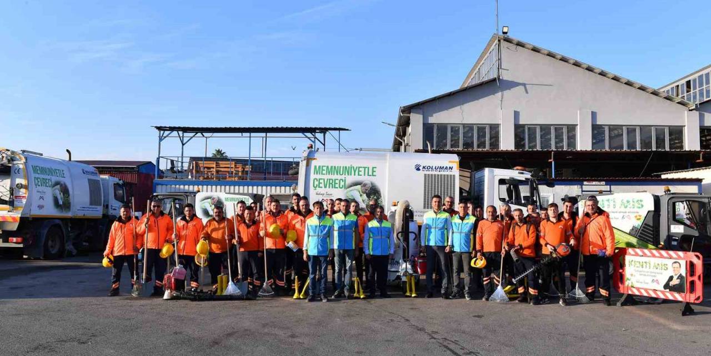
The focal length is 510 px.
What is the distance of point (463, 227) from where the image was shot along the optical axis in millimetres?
9586

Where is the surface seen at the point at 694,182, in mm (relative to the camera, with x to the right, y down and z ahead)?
(15242, 187, 23125)

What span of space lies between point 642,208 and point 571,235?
2968 mm

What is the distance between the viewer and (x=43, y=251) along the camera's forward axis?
1566cm

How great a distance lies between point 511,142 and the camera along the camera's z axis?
26.9 meters

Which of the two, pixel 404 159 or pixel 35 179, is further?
pixel 35 179

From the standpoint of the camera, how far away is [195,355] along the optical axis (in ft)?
18.8

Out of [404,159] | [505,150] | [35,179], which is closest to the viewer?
[404,159]

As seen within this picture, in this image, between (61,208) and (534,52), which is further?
(534,52)

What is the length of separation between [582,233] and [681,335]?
8.62 feet

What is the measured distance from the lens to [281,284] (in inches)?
390

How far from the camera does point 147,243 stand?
31.3ft

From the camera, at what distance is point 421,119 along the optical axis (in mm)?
26828

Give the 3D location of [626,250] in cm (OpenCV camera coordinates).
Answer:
(475, 127, 901)

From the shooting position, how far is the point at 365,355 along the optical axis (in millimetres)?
5805

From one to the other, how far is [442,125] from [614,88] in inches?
376

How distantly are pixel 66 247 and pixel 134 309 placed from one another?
10.7 m

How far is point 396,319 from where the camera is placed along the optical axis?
7.73 m

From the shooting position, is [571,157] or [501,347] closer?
[501,347]

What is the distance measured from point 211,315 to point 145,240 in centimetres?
249

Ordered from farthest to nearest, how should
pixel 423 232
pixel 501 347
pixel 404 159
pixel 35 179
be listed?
pixel 35 179 > pixel 404 159 > pixel 423 232 > pixel 501 347

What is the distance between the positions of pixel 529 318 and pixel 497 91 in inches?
827

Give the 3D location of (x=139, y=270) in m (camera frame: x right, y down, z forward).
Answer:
(-4.15, 1.76, 9.87)
